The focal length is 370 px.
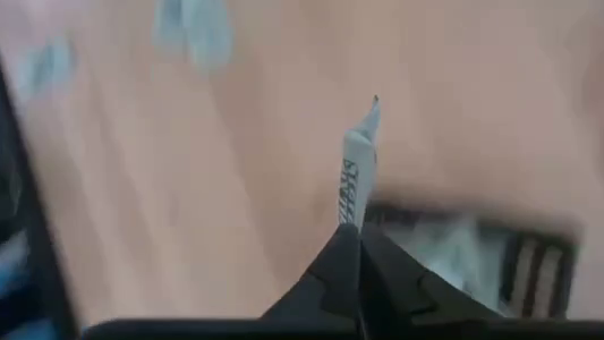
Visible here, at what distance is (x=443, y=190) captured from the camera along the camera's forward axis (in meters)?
0.254

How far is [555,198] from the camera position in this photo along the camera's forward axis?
23.7cm

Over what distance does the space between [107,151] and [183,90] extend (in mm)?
86

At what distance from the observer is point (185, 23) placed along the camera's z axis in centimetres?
30.4

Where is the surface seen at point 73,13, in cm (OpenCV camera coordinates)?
(-20.1, -13.8, 33.1)

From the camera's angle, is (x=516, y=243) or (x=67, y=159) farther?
(x=67, y=159)

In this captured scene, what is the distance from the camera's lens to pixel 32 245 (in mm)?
327

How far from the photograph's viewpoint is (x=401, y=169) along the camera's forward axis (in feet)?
0.857

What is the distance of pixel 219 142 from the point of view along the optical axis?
294 mm

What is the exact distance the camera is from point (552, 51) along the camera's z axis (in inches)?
9.45

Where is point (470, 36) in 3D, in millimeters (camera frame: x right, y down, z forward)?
(118, -93, 252)

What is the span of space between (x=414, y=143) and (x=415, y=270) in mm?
200

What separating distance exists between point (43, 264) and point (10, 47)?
20.0 cm

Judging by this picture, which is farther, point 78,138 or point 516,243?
point 78,138

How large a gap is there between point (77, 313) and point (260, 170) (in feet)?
0.672

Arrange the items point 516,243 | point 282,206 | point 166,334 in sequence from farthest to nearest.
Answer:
1. point 282,206
2. point 516,243
3. point 166,334

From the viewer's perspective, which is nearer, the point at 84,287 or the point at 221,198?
the point at 221,198

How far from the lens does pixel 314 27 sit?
27.9 cm

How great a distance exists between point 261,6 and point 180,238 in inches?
7.67

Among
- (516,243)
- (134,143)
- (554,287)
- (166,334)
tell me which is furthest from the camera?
(134,143)

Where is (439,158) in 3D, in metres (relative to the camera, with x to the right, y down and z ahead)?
(0.097, -0.008, 0.255)

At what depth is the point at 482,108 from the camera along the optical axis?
0.819 feet

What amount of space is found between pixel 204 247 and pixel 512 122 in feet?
0.804
